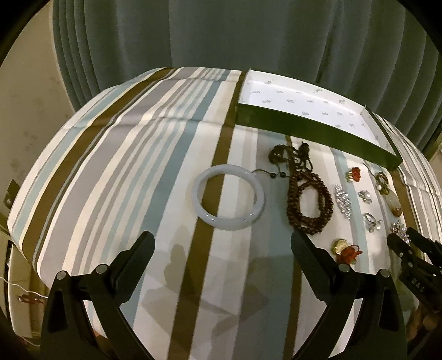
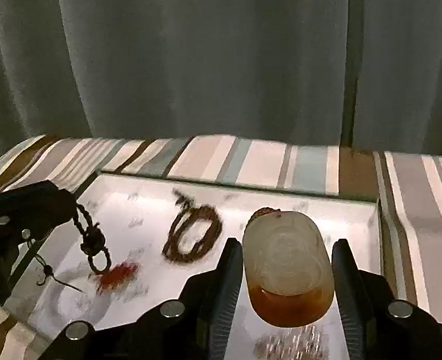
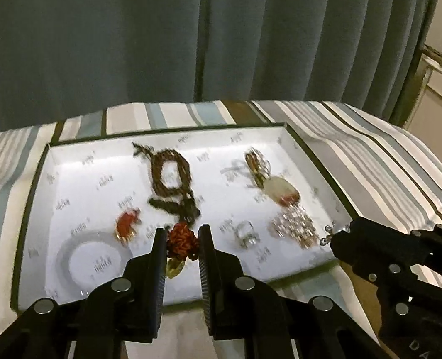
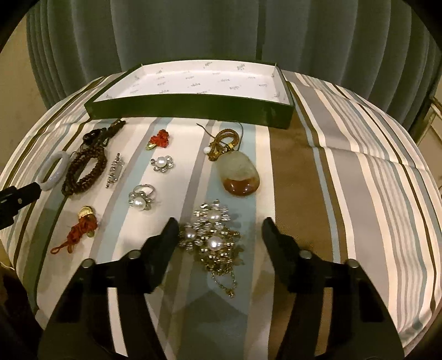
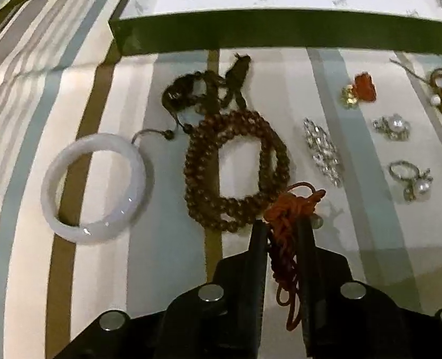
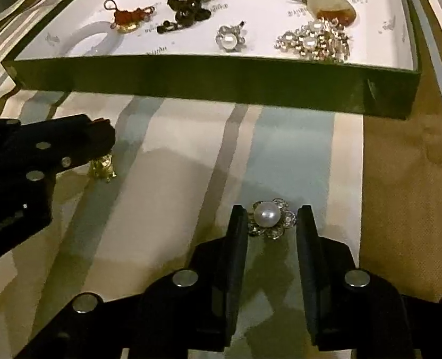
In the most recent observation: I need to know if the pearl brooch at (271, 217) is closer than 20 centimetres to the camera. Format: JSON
{"result": true}
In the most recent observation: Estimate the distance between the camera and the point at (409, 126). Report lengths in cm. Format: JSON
{"result_cm": 15.3}
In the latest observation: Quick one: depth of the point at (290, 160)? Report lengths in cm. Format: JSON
{"result_cm": 16.0}
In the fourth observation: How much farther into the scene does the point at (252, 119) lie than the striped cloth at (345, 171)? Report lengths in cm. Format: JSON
{"result_cm": 3.9}
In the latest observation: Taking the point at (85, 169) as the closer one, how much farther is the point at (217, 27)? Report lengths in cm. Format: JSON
{"result_cm": 5.3}
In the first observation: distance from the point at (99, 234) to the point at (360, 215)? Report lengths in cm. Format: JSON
{"result_cm": 29.2}
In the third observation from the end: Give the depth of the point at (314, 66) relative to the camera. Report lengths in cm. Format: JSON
{"result_cm": 56.8}
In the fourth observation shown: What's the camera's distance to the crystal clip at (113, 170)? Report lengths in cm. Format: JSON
{"result_cm": 15.3}
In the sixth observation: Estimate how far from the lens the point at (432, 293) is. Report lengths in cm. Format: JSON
{"result_cm": 10.9}
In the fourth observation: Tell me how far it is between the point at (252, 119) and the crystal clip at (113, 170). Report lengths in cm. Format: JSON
{"result_cm": 16.9}
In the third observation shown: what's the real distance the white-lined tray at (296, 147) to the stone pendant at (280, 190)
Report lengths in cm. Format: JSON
{"result_cm": 8.2}
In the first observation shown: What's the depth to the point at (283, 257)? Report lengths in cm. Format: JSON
{"result_cm": 13.0}
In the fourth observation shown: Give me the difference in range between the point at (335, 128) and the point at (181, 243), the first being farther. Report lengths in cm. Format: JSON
{"result_cm": 9.5}
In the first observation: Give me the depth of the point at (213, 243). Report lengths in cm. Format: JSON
{"result_cm": 13.7}
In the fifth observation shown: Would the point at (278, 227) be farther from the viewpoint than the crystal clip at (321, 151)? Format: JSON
{"result": false}
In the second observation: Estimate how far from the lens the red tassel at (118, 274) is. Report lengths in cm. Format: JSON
{"result_cm": 29.7}
